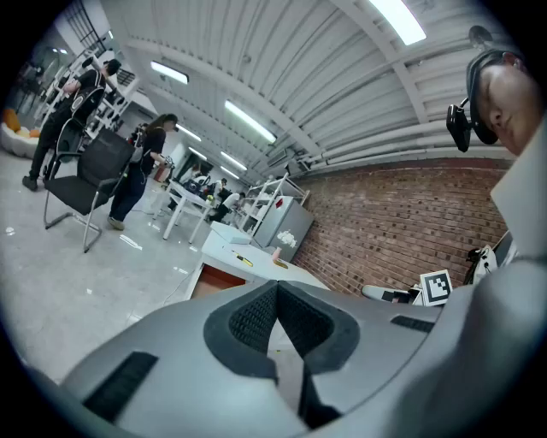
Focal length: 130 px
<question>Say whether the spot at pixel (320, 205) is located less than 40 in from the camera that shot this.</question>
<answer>No.</answer>
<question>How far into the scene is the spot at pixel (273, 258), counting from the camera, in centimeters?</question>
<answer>117.7 cm.</answer>
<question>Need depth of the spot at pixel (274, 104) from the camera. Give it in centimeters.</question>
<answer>196.4 cm.</answer>
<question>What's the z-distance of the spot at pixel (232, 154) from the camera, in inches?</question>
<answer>188.3 in.</answer>
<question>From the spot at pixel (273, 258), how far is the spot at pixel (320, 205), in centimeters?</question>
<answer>145.4 cm.</answer>
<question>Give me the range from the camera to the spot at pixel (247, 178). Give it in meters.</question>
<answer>5.560 m.</answer>
